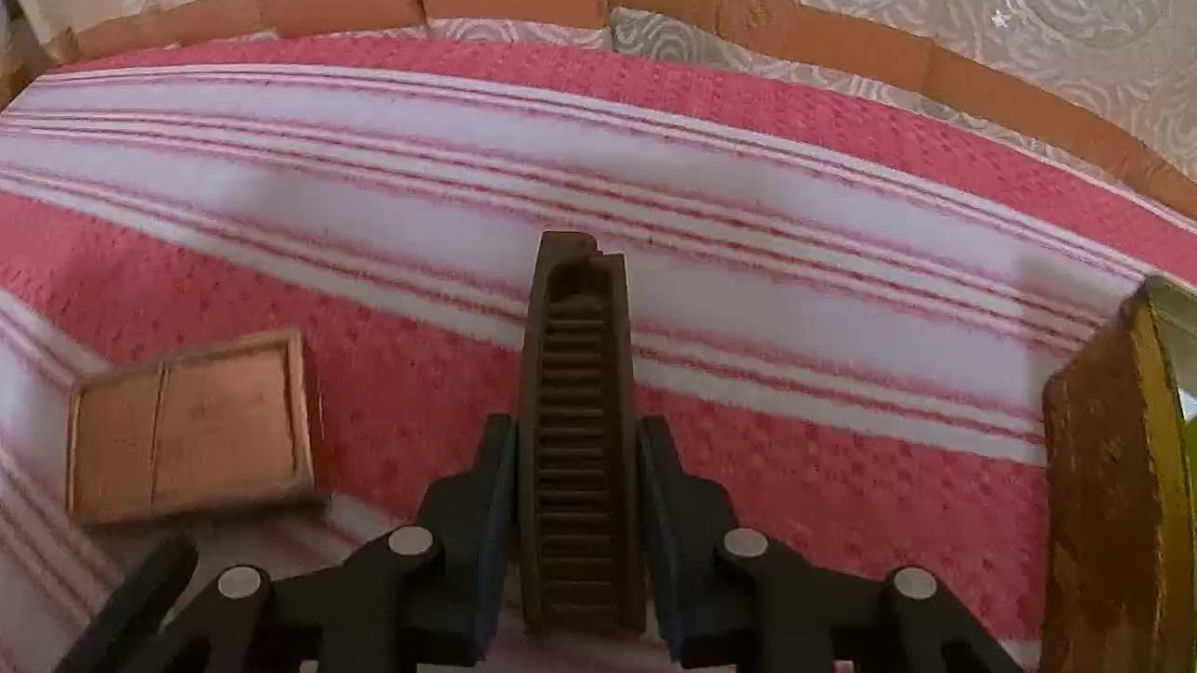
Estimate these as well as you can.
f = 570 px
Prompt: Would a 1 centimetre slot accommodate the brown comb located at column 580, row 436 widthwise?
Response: nope

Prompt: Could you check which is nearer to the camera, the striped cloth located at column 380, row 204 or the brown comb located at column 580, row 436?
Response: the brown comb

